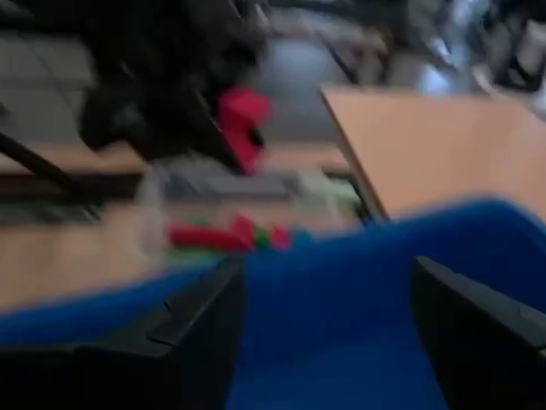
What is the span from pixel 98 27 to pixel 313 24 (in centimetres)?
235.3

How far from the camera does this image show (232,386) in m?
0.441

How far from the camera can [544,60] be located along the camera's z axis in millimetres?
1459

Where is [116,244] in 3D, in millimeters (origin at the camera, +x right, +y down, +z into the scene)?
(-253, 64, 610)

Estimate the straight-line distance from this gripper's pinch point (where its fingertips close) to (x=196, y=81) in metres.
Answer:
0.241

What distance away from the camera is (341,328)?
463 mm

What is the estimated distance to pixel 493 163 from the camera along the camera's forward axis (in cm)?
92.7

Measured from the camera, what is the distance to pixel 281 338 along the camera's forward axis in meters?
0.433

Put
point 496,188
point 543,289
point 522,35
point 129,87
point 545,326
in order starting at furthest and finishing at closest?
point 522,35 → point 496,188 → point 543,289 → point 129,87 → point 545,326

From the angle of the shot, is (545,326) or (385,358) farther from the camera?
(385,358)

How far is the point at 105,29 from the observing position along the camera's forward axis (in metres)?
0.300

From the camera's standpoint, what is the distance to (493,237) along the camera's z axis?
1.368ft

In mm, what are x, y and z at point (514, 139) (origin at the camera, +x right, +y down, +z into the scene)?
(718, -195, 1041)

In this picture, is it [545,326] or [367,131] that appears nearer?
[545,326]

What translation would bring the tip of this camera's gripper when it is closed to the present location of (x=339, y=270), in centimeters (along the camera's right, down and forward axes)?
(5.2, 4.9, 26.8)

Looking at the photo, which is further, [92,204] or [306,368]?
[92,204]

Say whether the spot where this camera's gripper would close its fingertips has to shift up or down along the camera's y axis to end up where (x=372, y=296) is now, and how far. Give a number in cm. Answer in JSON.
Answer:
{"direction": "down", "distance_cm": 9.1}

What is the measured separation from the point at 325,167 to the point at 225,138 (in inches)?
20.20

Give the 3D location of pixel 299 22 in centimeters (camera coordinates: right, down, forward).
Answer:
(17.4, -117.4, 234.5)

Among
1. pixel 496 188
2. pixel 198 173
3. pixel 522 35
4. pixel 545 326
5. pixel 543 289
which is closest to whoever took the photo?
pixel 545 326

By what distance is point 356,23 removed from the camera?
7.941ft

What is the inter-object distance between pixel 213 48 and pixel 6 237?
0.517m

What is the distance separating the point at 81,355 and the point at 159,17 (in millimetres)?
305

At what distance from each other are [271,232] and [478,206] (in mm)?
297

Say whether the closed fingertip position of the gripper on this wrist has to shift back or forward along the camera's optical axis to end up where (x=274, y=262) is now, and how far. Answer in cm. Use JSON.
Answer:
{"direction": "forward", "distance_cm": 23.5}

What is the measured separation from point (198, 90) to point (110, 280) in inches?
14.65

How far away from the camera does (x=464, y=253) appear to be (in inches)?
17.09
